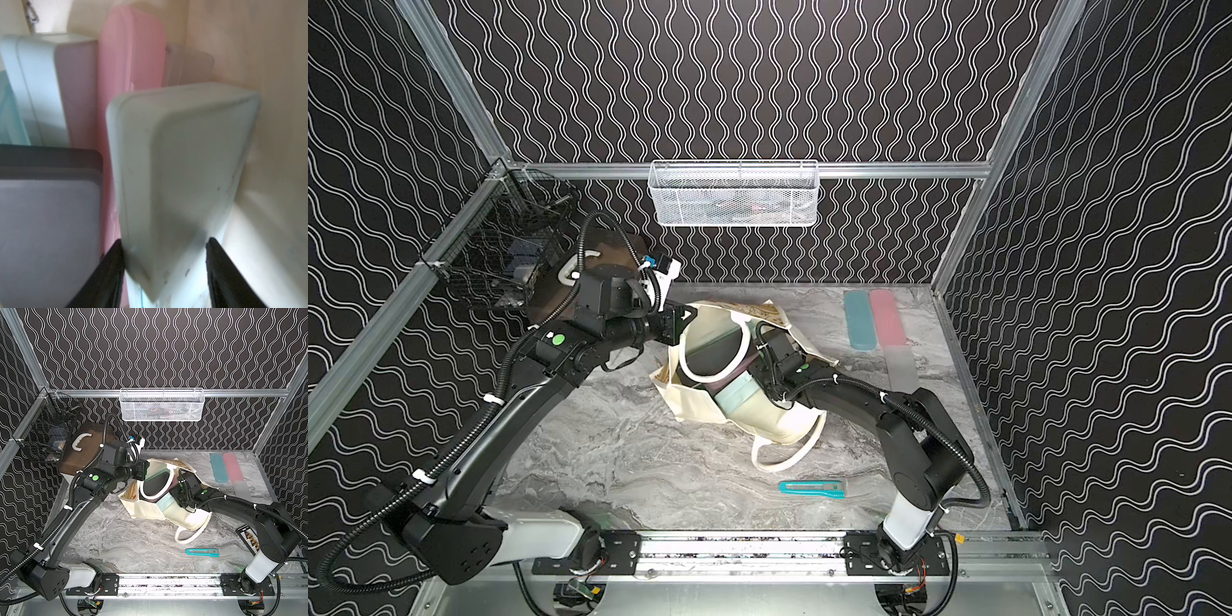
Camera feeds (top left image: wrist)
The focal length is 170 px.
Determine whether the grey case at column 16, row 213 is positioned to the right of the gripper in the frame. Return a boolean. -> false
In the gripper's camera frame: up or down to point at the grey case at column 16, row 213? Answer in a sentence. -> The answer is up.
